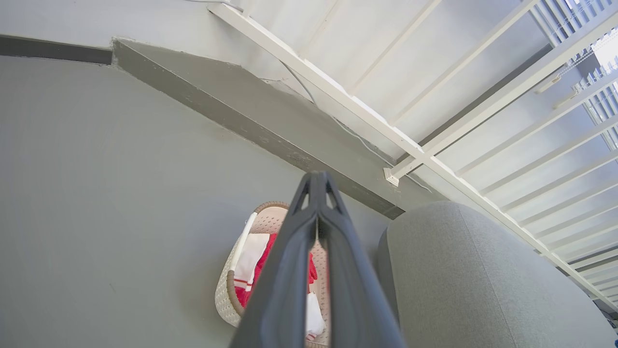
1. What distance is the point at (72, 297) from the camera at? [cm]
about 33.1 centimeters
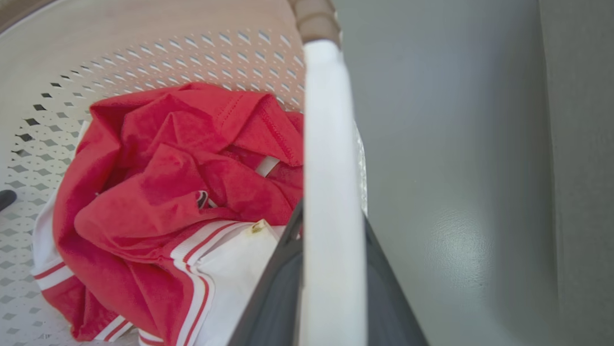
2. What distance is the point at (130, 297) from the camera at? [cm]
about 15.8 centimeters
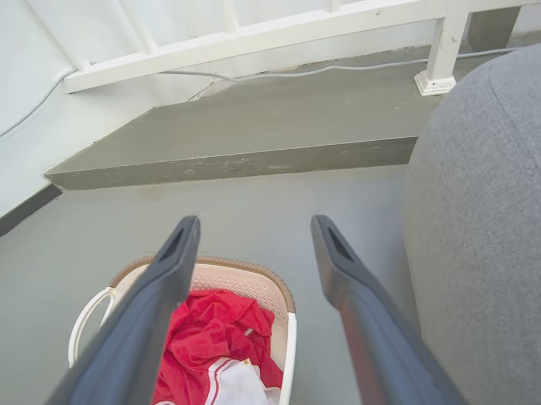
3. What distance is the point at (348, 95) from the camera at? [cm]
about 65.6 centimeters
